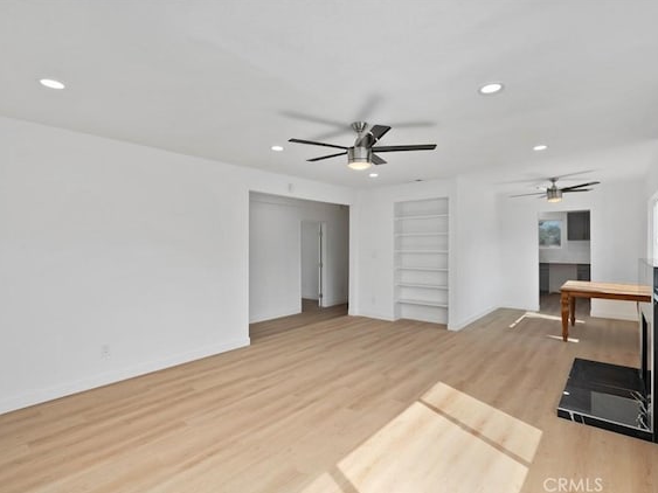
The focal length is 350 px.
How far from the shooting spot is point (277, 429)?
2.79 meters

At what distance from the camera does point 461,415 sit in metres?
2.97

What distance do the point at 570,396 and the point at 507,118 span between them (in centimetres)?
261

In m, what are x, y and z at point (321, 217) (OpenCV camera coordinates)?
(-0.16, -0.67, 8.25)

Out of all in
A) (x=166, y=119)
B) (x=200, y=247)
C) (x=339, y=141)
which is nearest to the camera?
(x=166, y=119)

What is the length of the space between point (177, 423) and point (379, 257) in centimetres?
479

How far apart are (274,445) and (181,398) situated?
50.7 inches

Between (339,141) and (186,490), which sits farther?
(339,141)

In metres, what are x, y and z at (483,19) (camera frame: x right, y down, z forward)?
(0.77, -1.14, 1.75)

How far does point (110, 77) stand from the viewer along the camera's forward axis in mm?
2416

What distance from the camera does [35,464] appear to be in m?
2.40

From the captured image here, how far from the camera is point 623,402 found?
3113mm

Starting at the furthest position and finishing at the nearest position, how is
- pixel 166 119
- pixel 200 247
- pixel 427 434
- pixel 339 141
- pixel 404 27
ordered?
pixel 200 247 > pixel 339 141 > pixel 166 119 > pixel 427 434 > pixel 404 27

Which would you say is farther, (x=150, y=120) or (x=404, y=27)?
(x=150, y=120)

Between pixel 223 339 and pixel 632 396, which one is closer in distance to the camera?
pixel 632 396

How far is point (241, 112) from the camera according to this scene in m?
3.05

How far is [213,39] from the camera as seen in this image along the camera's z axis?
76.9 inches

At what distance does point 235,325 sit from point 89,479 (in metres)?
2.79

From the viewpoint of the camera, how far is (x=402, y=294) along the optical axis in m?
6.95

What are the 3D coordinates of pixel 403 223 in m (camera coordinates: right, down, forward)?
(1.49, -0.45, 6.99)

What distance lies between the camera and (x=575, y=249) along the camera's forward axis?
951 centimetres

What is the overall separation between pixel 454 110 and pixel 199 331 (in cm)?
389

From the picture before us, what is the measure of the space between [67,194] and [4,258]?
2.53 ft
